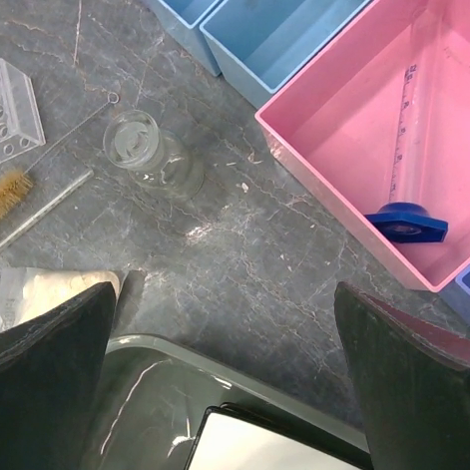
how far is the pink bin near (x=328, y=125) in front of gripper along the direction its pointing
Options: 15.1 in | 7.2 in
7.2 in
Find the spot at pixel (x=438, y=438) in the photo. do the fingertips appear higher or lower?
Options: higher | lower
higher
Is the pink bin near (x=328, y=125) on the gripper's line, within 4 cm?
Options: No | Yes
No
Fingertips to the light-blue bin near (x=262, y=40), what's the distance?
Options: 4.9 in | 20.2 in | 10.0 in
10.0 in
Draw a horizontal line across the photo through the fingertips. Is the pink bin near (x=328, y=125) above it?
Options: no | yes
yes
